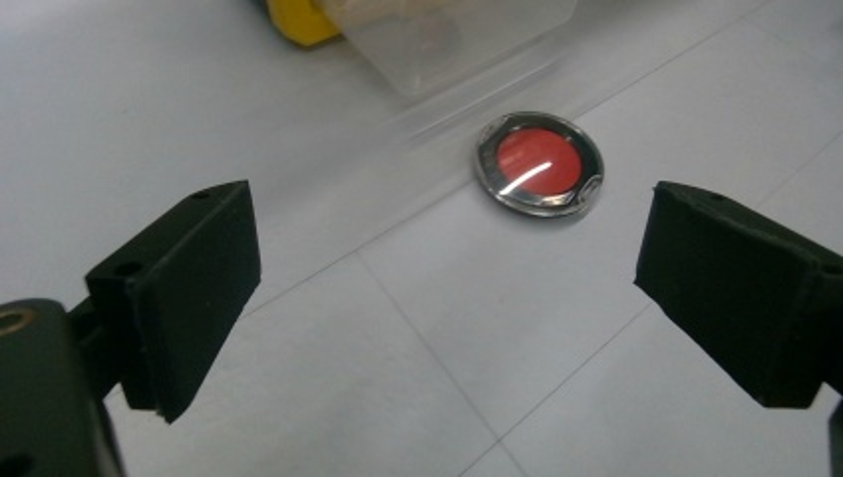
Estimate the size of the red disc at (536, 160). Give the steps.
Actual size ≈ 3.9 cm
Opposite edges: (502, 145), (578, 178)
Size in the image = sqrt((578 - 502)^2 + (178 - 145)^2) = 83 px
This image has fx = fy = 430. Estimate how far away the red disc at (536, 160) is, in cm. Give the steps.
Distance from the camera = focal length * actual size / size in the image = 430 * 3.9 / 83 = 20.2 cm
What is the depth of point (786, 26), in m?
0.286
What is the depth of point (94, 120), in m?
0.215
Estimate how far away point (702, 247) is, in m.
0.078
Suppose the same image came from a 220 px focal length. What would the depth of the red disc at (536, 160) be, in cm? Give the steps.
Distance from the camera = focal length * actual size / size in the image = 220 * 3.9 / 83 = 10.3 cm
